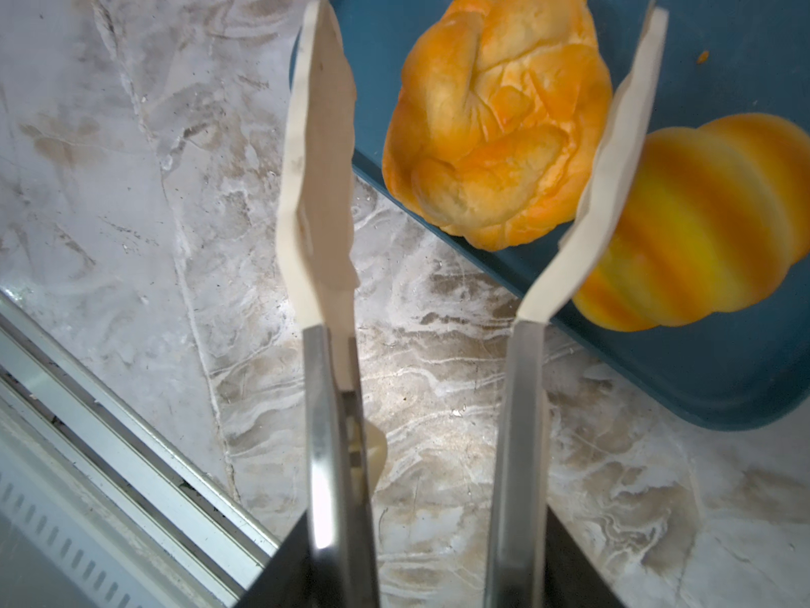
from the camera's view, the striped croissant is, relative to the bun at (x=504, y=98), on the right.
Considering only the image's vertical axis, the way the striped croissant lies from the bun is down.
